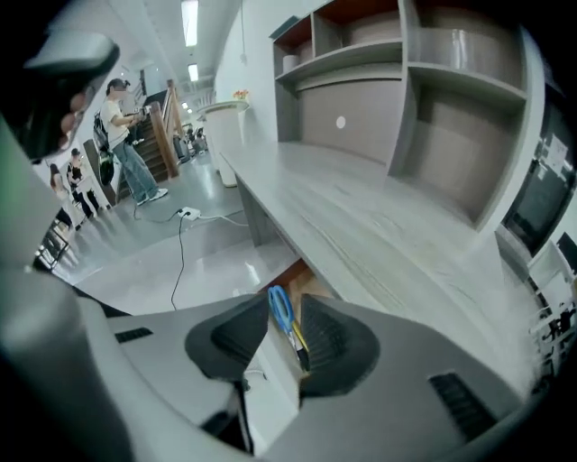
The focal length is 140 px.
| point-to-point distance the spot at x=331, y=141–the spot at x=254, y=267 (mm) | 895 |
| depth at the spot at x=246, y=254 (mm) | 1019 |
| the spot at x=242, y=136 to the spot at x=233, y=117 depth separation (mm) | 818 |
| the spot at x=331, y=141 or the spot at x=237, y=132 farther away | spot at x=237, y=132 |
| distance from camera to the spot at x=254, y=267 (mm) | 932 |
